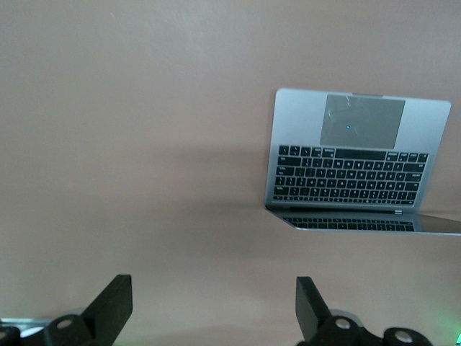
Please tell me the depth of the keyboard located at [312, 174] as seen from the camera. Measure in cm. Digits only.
49.4
